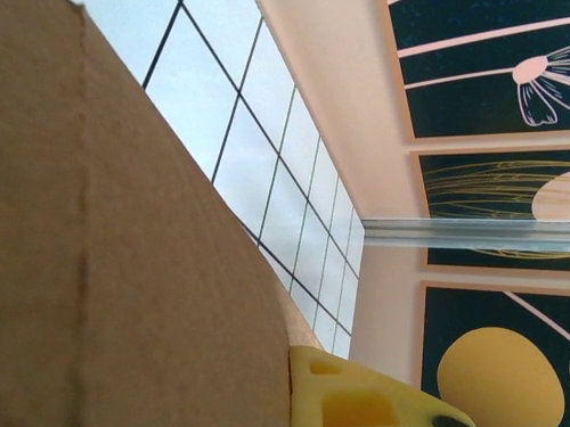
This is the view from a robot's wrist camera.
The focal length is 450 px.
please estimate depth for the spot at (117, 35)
Close to 0.26 m.
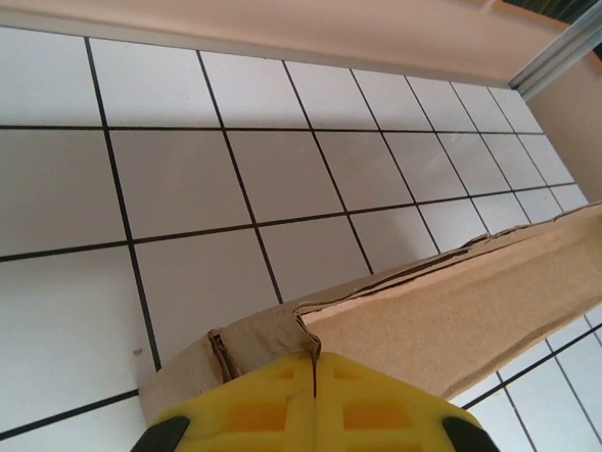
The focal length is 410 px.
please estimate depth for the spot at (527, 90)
Close to 0.76 m.
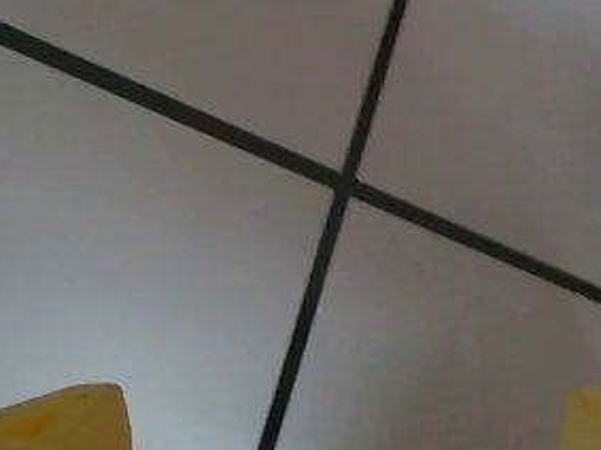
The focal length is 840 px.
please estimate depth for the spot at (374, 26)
Close to 0.18 m.
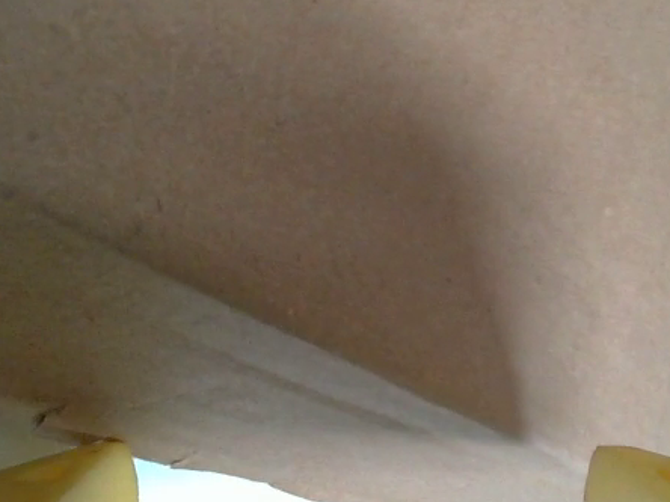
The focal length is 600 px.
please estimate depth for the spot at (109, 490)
Close to 0.09 m.
